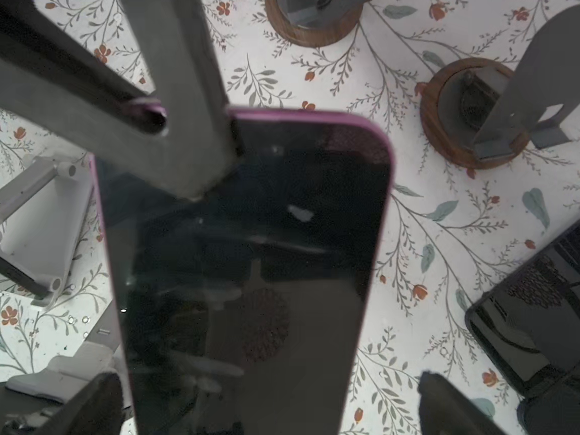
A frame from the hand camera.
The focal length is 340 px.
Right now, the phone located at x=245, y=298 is 26 mm from the gripper tips.
